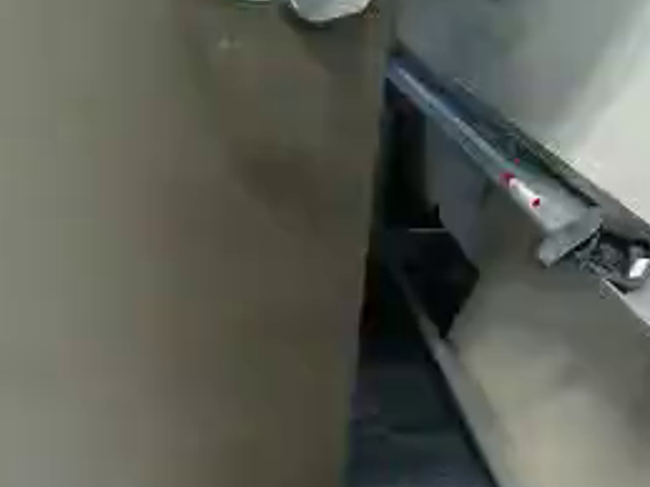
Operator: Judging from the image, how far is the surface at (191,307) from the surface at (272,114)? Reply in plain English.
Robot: The surface at (272,114) lies at a distance from the surface at (191,307) of about 17.3 cm.
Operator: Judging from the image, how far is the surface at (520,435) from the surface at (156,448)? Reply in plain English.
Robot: The surface at (156,448) lies at a distance from the surface at (520,435) of about 102.5 cm.
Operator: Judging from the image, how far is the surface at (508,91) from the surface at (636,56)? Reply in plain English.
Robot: The surface at (636,56) lies at a distance from the surface at (508,91) of about 36.9 cm.
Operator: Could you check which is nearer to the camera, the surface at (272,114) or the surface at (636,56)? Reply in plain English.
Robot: Of the surface at (272,114) and the surface at (636,56), the camera is closer to the surface at (272,114).
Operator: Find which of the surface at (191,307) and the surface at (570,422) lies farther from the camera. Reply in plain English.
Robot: Ranking the surface at (191,307) and the surface at (570,422) by depth, the farther comes out as the surface at (570,422).
